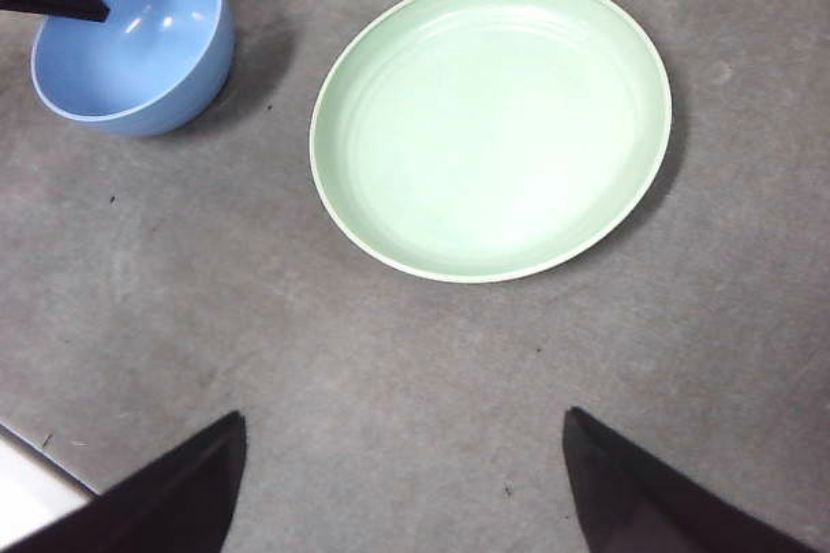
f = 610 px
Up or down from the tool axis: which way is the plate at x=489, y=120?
up

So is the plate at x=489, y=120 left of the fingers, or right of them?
right

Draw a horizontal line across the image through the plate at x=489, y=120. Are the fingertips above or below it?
below

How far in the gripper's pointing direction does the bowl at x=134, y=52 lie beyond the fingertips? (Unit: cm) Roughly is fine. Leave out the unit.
38

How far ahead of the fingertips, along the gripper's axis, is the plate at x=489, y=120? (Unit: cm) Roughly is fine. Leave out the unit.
27

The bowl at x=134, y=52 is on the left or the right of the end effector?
left

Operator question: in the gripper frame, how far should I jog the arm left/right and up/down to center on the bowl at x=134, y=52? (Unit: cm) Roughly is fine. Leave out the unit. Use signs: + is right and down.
(-20, -6)

